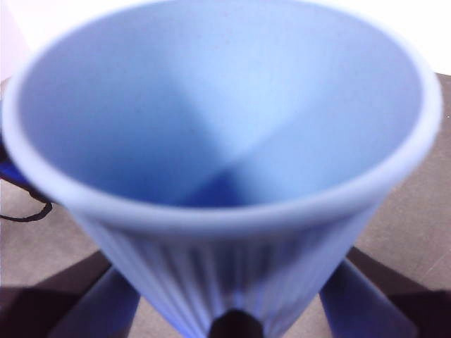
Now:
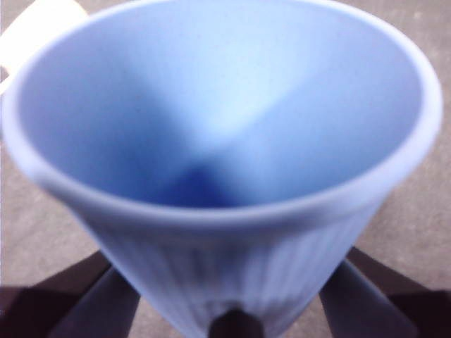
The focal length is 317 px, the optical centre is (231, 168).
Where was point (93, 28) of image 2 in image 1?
moved
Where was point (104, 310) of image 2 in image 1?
on the gripper
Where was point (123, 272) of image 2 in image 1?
on the gripper
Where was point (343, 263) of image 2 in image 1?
on the gripper
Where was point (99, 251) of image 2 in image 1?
on the gripper
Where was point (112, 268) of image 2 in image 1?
on the gripper
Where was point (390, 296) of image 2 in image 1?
on the gripper
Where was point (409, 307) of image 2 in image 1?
on the gripper
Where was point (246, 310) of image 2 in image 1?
on the gripper
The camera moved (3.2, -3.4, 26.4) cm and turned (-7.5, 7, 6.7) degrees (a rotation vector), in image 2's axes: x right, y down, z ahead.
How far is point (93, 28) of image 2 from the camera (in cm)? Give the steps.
Match in image 1: it moved, so can't triangulate
Depth by eye ≈ 7.8 cm
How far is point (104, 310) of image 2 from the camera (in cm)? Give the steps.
Match in image 1: it moves with the camera, so can't triangulate
Depth by eye ≈ 8.1 cm
